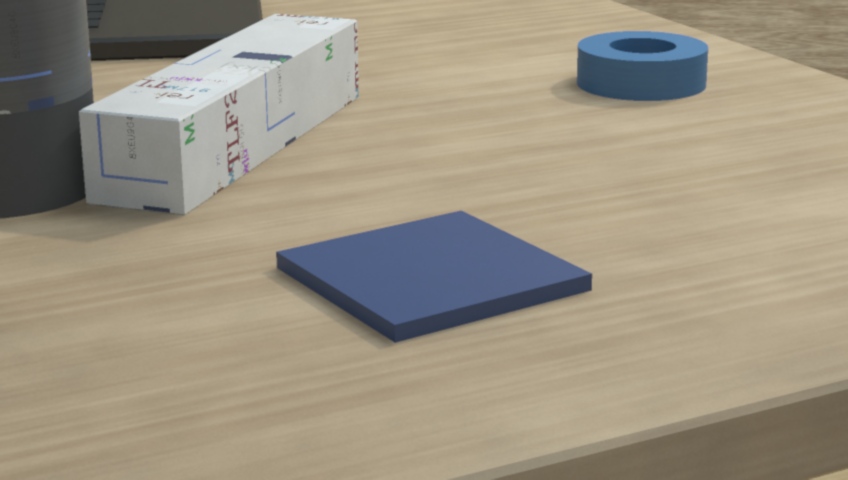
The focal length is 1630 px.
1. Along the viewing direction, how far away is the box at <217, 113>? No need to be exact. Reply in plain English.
The estimated depth of the box at <217, 113> from the camera is 63 centimetres.
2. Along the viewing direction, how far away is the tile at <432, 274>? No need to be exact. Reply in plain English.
The estimated depth of the tile at <432, 274> from the camera is 54 centimetres.
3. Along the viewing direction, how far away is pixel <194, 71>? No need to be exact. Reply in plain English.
The estimated depth of pixel <194, 71> from the camera is 66 centimetres.
